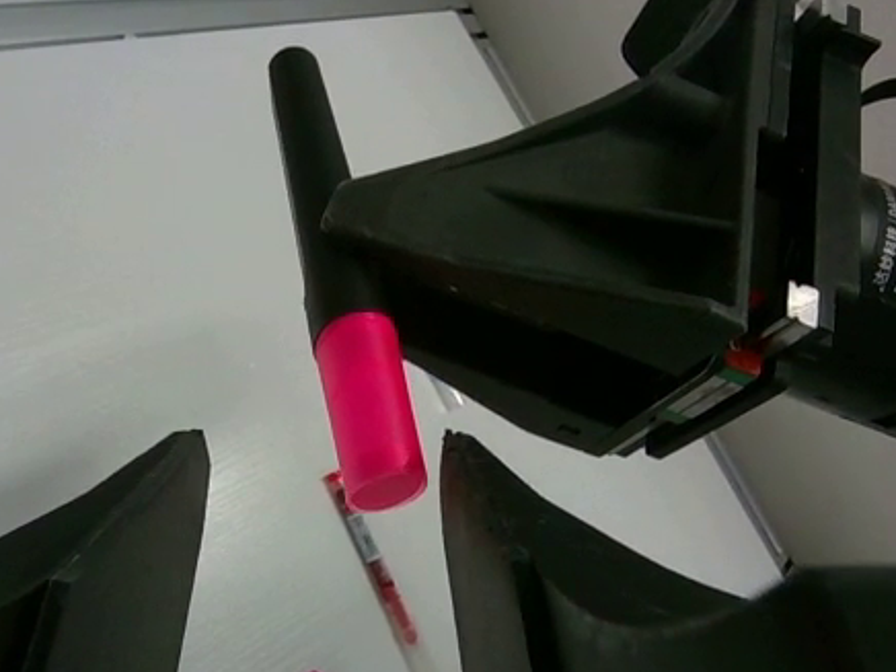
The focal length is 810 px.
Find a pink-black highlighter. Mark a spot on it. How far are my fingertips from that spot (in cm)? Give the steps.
Where the fingertips would meet: pixel (316, 450), depth ~ 14.9 cm
Pink-black highlighter: pixel (352, 329), depth ~ 15.6 cm
Ahead = object depth - fingertip depth = 15.6 - 14.9 = 0.7 cm
Right of the fingertips ~ 0.7 cm
Down from the fingertips ~ -2.2 cm
Total distance = sqrt(ahead**2 + right**2 + down**2) = sqrt(0.7**2 + 0.7**2 + (-2.2)**2) = 2.4 cm
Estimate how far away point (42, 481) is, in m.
0.398
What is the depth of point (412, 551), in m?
0.510
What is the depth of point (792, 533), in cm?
82.5
